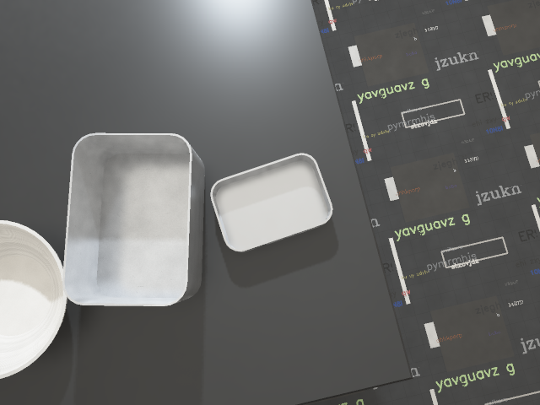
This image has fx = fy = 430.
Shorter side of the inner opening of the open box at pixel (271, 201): 6.1 centimeters
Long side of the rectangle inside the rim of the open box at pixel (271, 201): 9.2 centimeters
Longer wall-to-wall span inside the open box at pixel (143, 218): 12.9 centimeters
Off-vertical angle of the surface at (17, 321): 90 degrees
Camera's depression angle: 82 degrees
